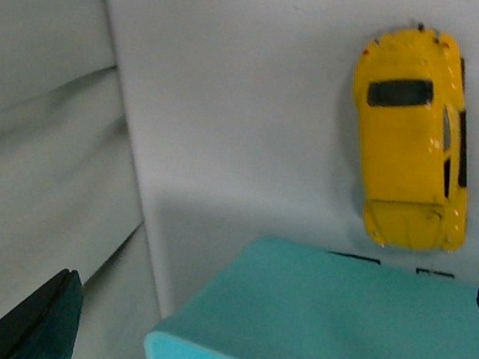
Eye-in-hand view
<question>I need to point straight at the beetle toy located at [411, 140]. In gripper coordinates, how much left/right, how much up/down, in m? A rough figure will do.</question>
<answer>It's 0.07 m to the right and 0.02 m down in the gripper's frame.</answer>
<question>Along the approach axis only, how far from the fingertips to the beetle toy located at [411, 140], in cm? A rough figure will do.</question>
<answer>I'd say 10 cm.</answer>
